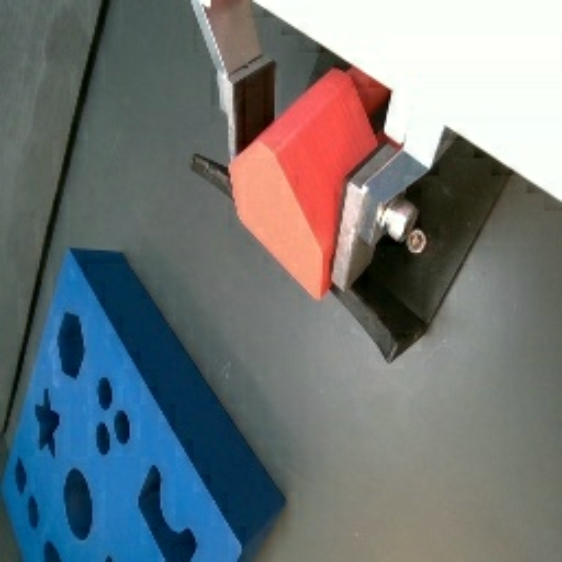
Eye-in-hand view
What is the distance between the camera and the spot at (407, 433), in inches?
7.5 inches

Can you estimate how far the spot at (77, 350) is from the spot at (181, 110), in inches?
7.2 inches

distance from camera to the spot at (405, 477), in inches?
7.5 inches

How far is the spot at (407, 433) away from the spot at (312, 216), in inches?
4.8 inches

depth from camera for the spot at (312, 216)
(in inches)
4.8 inches

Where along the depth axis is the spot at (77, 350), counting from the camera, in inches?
12.1 inches

